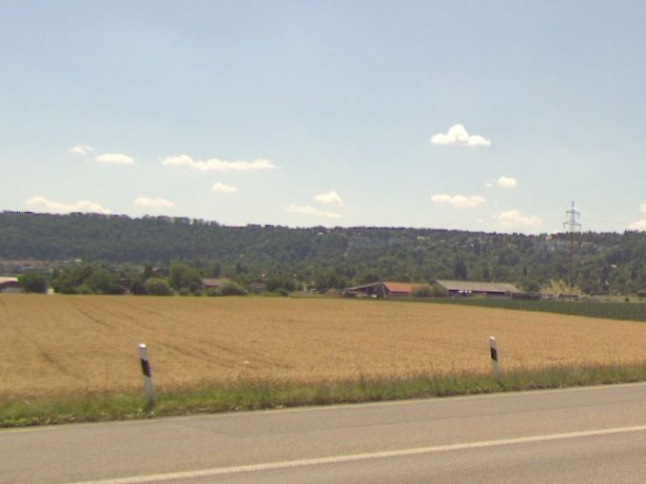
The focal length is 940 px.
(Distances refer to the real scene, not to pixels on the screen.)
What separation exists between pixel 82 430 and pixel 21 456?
7.44ft

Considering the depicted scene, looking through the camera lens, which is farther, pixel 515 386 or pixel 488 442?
pixel 515 386

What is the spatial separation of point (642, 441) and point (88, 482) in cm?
598

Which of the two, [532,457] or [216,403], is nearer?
[532,457]

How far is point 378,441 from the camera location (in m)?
11.1

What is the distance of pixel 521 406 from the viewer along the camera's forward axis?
15047 millimetres

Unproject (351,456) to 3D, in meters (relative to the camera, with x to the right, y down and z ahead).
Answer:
(0.31, 2.16, 9.97)

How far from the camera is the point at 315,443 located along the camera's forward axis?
36.4ft

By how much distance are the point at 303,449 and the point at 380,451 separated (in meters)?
0.87

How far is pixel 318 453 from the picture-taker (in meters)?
10.3

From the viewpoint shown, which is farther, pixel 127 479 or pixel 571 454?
pixel 571 454

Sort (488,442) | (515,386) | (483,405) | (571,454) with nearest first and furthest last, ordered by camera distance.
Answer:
1. (571,454)
2. (488,442)
3. (483,405)
4. (515,386)

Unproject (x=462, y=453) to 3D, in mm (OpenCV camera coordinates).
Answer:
(1518, 2221, 10206)

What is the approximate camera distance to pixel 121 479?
356 inches

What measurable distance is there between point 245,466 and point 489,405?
654 centimetres

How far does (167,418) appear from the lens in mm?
14119

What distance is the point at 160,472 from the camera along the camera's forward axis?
9405mm

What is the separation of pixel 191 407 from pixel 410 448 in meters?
5.68

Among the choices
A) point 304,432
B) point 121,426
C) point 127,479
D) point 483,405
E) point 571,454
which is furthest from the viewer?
point 483,405

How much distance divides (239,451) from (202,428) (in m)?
2.53

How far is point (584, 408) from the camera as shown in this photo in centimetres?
1438

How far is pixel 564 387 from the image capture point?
18591 mm

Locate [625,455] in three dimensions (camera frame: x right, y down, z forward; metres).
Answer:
(3.16, 2.17, 9.49)
